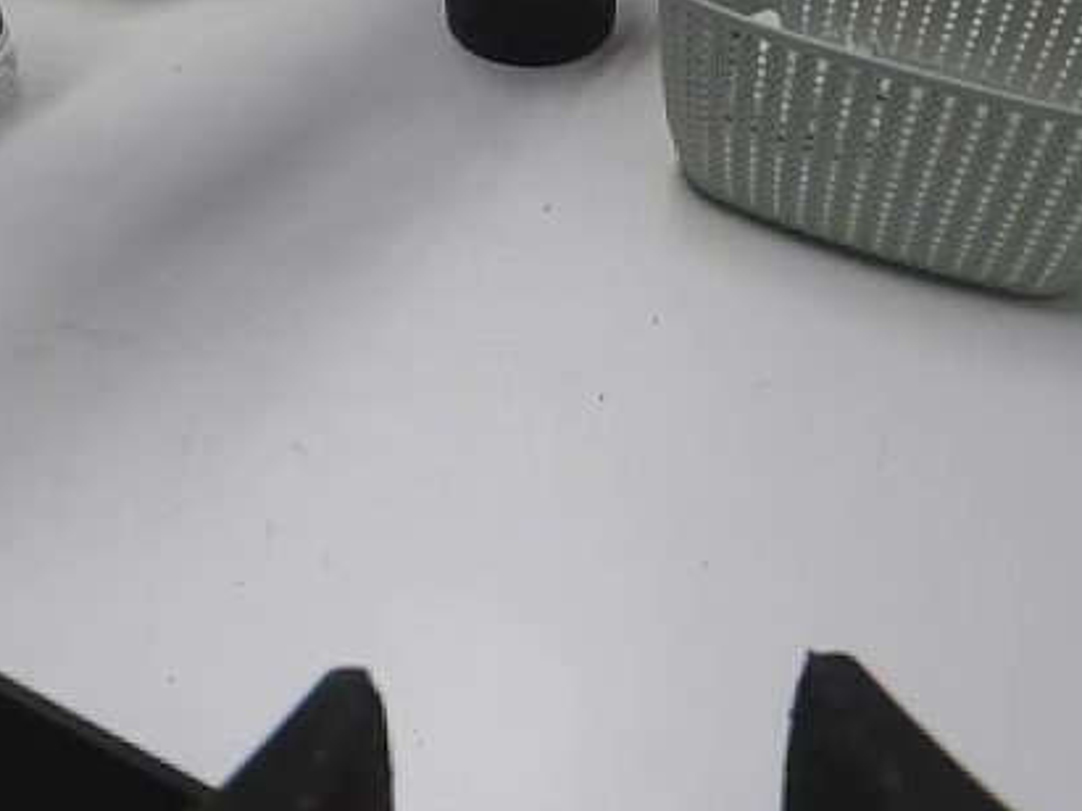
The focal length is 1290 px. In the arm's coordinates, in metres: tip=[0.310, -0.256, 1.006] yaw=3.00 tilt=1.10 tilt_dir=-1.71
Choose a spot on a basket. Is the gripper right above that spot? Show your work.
Basket: at (962, 93)
Spot straight below the gripper: below the picture
Error right in the picture ≈ 0.124 m
Error up in the picture ≈ 0.306 m
Picture right, in the arm's axes = (cos(yaw), sin(yaw)) = (cos(3.00), sin(3.00)) = (-0.990, 0.141)
Picture up, in the arm's axes = (-sin(yaw), cos(yaw)) = (-0.141, -0.990)
Move = error right · picture right + error up · picture up = 0.124 · (-0.990, 0.141) + 0.306 · (-0.141, -0.990) = (-0.166, -0.285) m
Target = tip + move = (0.310, -0.256) + (-0.166, -0.285) = (0.144, -0.541) m
Length of the move = √((-0.166)² + (-0.285)²) = 0.330 m
Lined up (within 0.02 m)? 0.330 ≥ 0.02, so no
